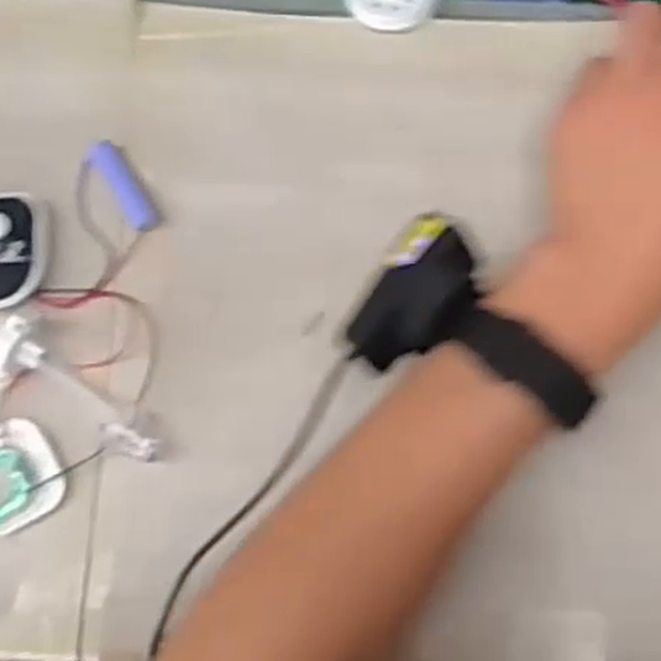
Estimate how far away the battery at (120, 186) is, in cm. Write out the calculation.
Edges: (96, 143), (152, 229)
Real size ≈ 5.1 cm
Size in pixels = √((152 − 96)² + (229 − 143)²) = 103 px
Focal length ≈ 910 px
Distance = focal length × real size ÷ size in pixels = 910 × 5.1 ÷ 103 = 45.1 cm
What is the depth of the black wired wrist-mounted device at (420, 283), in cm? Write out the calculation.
Edges: (457, 227), (372, 368)
Real size ≈ 6.9 cm
Size in pixels = √((457 − 372)² + (368 − 227)²) = 165 px
Distance = focal length × real size ÷ size in pixels = 910 × 6.9 ÷ 165 = 38.1 cm
